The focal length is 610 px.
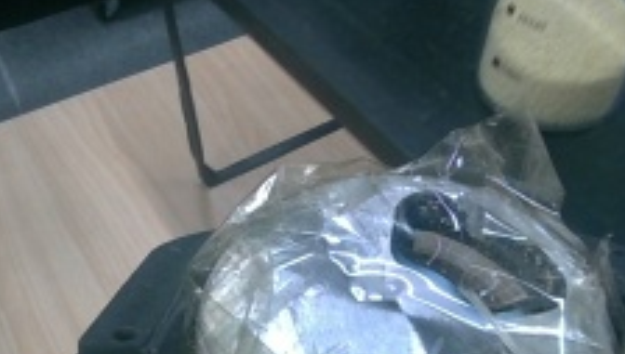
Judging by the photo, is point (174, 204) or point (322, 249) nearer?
point (322, 249)

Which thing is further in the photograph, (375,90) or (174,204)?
(174,204)

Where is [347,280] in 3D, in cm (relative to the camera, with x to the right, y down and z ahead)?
(0.5, 1.5, 8.9)

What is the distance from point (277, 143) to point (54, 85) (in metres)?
1.085

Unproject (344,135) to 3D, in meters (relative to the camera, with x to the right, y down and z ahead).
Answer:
(0.035, -0.043, 0.652)

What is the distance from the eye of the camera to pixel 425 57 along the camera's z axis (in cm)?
32.8

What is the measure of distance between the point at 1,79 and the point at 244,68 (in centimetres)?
107.0

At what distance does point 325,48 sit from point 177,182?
31.6cm

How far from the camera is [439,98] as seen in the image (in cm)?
30.1

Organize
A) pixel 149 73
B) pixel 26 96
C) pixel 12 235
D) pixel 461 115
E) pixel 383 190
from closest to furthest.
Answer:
pixel 383 190 < pixel 461 115 < pixel 12 235 < pixel 149 73 < pixel 26 96

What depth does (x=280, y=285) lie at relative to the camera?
89 millimetres

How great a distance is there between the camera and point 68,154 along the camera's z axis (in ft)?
2.101

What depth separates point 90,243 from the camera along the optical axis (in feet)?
1.826

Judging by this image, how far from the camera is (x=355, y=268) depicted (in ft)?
0.296

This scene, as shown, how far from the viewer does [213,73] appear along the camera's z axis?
734 millimetres

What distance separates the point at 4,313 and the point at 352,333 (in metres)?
0.506

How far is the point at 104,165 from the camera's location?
0.628 metres

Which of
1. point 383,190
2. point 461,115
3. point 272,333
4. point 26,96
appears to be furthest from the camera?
point 26,96

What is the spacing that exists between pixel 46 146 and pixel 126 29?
113.1 cm

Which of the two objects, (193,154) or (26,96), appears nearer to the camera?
(193,154)

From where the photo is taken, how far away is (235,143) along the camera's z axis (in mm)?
647

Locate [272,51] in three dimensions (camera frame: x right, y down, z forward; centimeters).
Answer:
(-2.3, -7.1, 35.4)

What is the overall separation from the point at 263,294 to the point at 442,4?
312 mm
